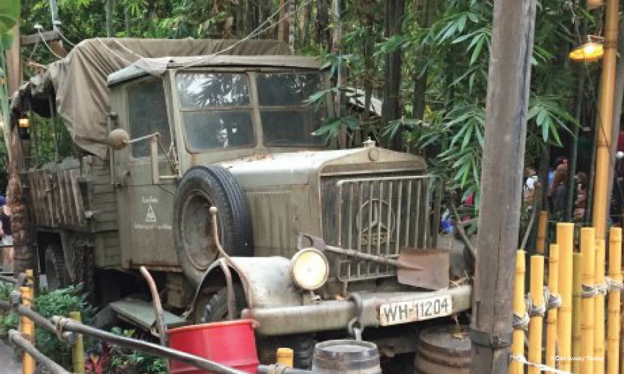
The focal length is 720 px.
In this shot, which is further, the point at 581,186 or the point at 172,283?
the point at 581,186

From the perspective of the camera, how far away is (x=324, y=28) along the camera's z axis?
8.41 metres

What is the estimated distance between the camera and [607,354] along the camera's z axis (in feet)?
13.9

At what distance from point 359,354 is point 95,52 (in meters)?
5.07

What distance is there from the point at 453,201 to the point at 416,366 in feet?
4.48

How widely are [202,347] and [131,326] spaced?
361cm

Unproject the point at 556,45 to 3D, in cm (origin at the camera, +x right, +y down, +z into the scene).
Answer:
(184, -106, 541)

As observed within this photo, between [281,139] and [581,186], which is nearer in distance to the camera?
[281,139]

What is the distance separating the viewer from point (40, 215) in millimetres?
8547

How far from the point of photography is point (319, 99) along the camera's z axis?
6062 mm

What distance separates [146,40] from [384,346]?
4.07 m

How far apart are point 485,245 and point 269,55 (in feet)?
14.3

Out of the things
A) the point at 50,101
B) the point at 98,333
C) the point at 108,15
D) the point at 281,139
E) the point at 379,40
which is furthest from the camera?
the point at 108,15

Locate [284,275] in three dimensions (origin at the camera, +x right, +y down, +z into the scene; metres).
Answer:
(-0.16, 0.52, 4.26)

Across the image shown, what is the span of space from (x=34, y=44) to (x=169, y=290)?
17.7 ft

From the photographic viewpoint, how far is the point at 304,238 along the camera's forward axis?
4.59m

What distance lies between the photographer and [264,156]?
5.53m

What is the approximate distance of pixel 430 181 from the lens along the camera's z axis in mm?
4992

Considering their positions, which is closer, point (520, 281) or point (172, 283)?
point (520, 281)

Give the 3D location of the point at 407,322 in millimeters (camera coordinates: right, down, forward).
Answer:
(569, 811, 4320)

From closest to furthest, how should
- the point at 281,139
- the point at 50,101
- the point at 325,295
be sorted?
the point at 325,295
the point at 281,139
the point at 50,101

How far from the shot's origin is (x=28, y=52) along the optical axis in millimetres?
13234

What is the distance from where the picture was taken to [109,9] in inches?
473
